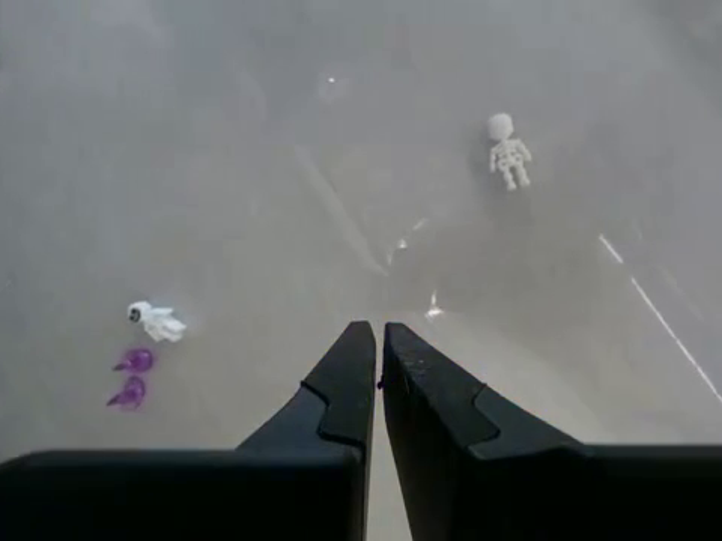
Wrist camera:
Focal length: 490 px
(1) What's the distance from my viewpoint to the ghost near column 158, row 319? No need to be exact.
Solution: 0.27 m
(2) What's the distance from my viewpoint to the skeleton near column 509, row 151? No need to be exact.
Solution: 0.22 m
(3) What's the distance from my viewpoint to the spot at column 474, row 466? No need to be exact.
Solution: 0.06 m
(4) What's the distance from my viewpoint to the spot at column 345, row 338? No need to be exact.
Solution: 0.10 m
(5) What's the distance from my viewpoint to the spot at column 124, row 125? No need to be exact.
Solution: 0.28 m
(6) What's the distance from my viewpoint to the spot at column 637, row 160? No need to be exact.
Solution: 0.22 m
